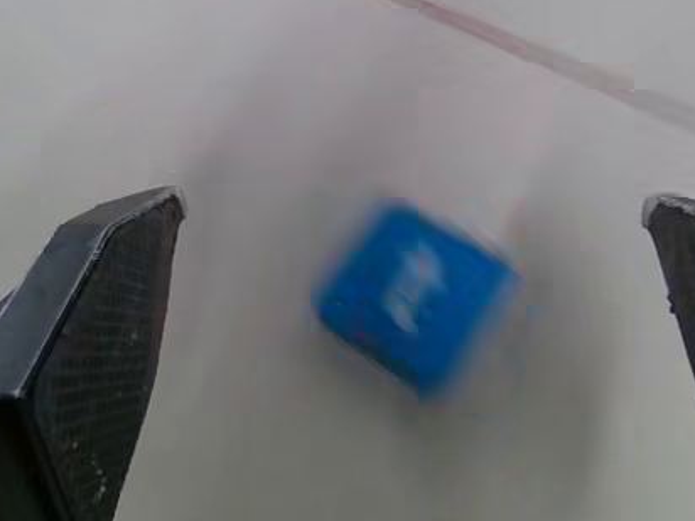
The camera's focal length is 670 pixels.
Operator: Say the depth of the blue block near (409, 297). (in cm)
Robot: Roughly 12.2 centimetres.
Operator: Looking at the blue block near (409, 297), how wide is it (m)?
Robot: Roughly 0.027 metres.
